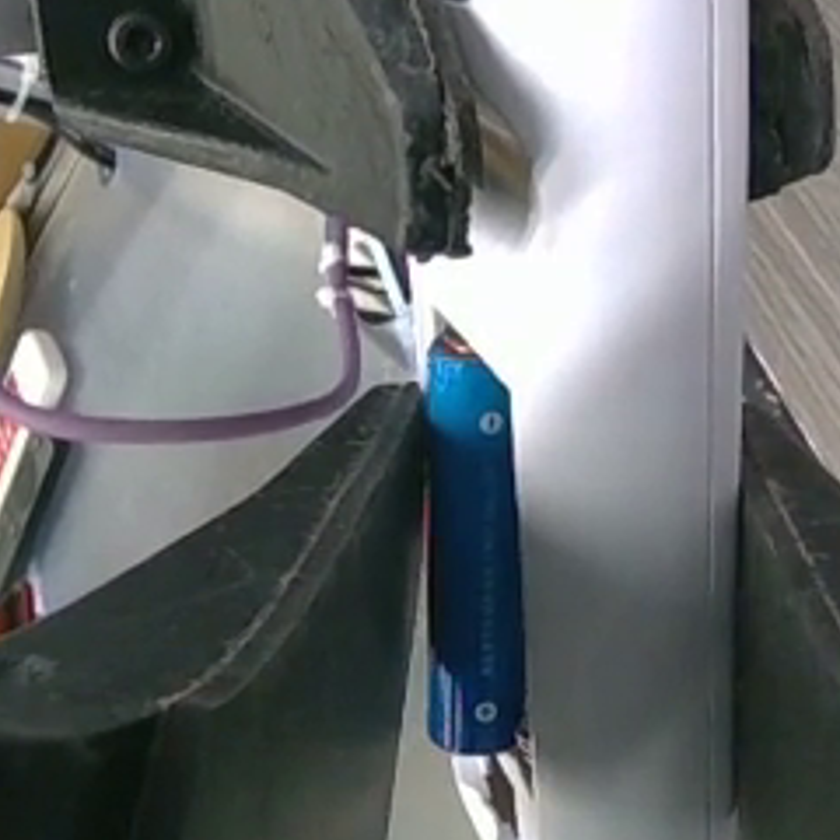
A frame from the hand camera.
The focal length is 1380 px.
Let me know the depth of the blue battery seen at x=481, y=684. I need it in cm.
12.8 cm
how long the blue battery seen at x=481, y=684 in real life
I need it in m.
0.039 m
